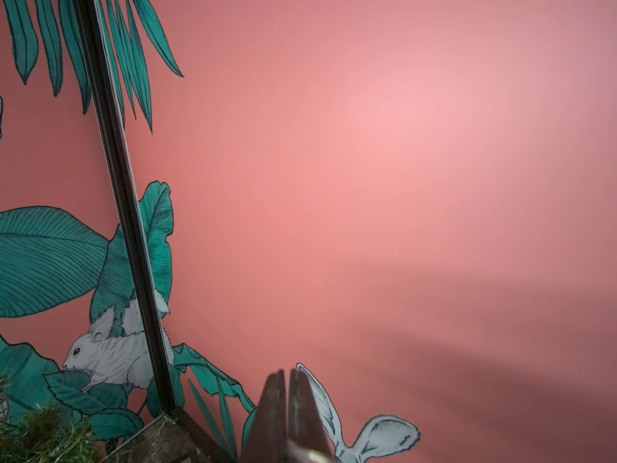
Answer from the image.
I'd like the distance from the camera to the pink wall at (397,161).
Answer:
10.3 in.
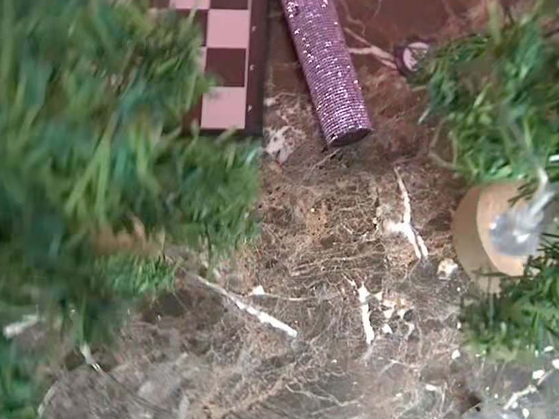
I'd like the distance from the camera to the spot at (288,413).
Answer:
12.8 in.
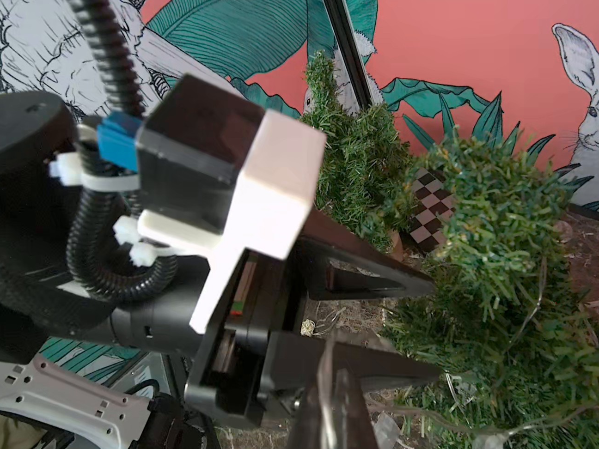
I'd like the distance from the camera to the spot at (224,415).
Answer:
5.1 in.
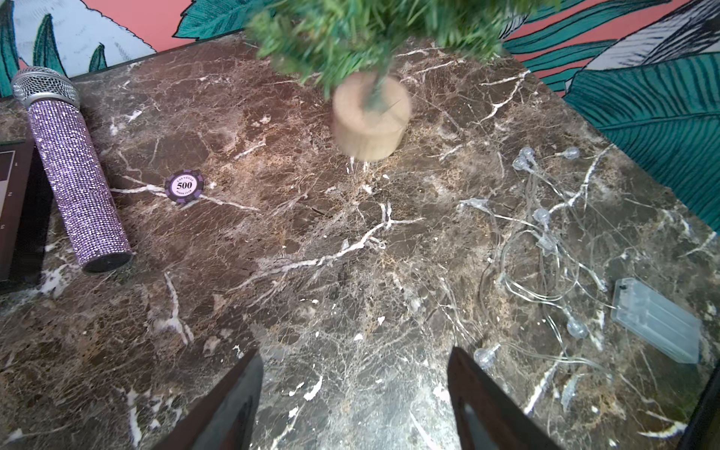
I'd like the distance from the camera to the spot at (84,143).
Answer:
10.4 in.
